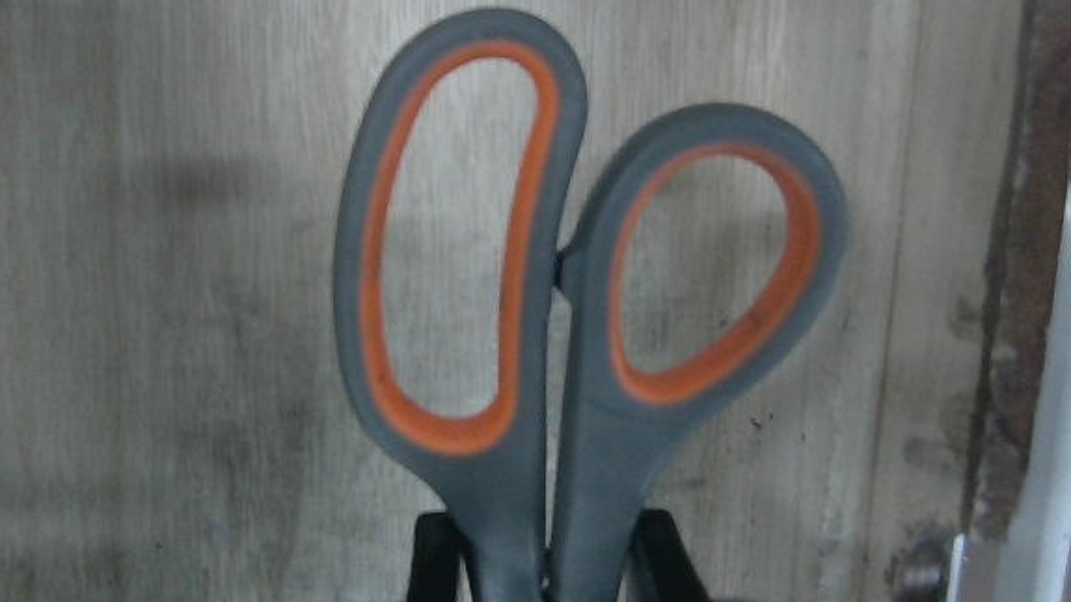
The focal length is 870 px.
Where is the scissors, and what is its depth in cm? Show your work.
Pixel: (542, 601)
Endpoints: (340, 217), (689, 432)
Apparent size = √((689 − 340)² + (432 − 217)²) = 410 px
Real size ≈ 6.6 cm
Depth = focal length × real size / apparent size = 870 × 6.6 / 410 = 14.0 cm
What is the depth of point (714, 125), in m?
0.133
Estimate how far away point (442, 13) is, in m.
0.191
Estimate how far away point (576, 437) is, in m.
0.140
